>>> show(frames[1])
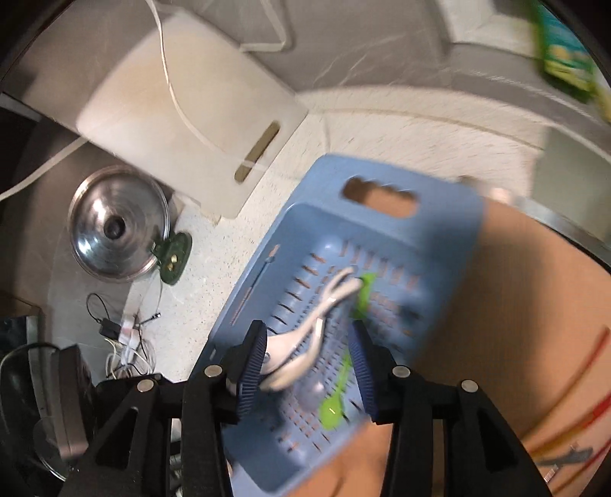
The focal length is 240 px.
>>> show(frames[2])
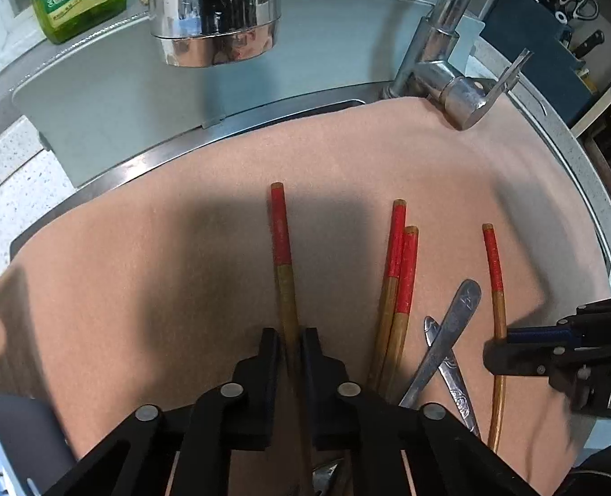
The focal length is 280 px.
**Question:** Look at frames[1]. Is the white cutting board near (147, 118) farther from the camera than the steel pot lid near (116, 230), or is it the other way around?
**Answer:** The steel pot lid.

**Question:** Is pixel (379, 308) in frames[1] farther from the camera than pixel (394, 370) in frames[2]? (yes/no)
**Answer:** Yes.

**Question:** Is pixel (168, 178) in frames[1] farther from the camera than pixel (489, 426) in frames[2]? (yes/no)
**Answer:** Yes.

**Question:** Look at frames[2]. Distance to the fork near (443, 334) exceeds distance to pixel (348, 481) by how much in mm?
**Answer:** 35 mm.

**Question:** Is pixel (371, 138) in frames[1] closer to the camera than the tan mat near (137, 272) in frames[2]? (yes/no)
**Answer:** No.

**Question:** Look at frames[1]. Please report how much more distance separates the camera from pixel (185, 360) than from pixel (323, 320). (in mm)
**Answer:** 140 mm.

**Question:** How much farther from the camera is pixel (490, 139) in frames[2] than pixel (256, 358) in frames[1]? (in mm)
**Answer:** 109 mm.

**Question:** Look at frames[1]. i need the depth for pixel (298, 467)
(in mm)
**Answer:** 191 mm.

